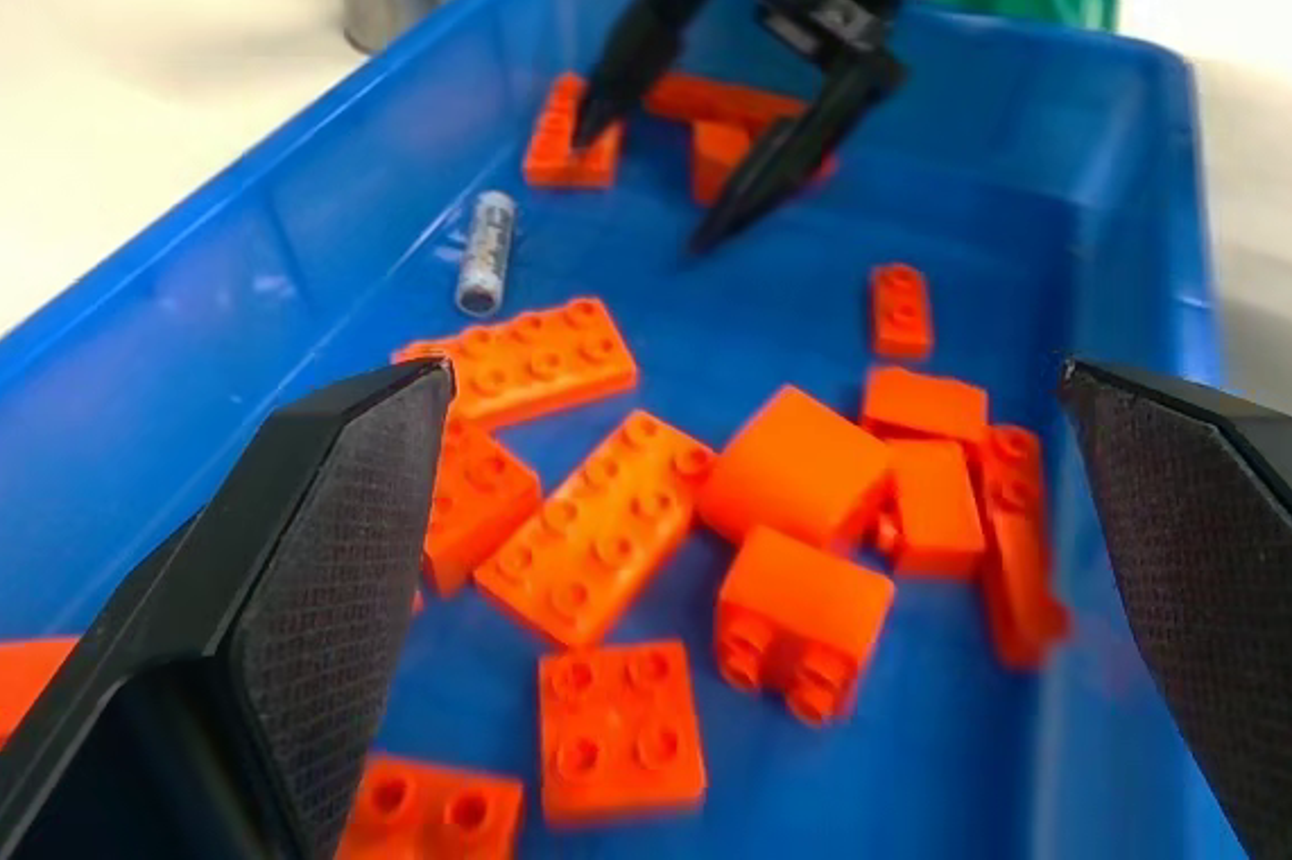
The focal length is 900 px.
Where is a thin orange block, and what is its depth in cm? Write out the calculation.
Location: (799, 609)
Endpoints: (720, 597), (868, 658)
Size in pixels = √((868 − 720)² + (658 − 597)²) = 160 px
Actual size ≈ 3.0 cm
Depth = focal length × actual size ÷ size in pixels = 900 × 3.0 ÷ 160 = 16.9 cm
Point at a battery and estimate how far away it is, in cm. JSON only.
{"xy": [492, 220], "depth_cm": 27.9}
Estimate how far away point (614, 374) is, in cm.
24.3
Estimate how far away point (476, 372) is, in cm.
23.6
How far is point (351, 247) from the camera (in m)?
0.259
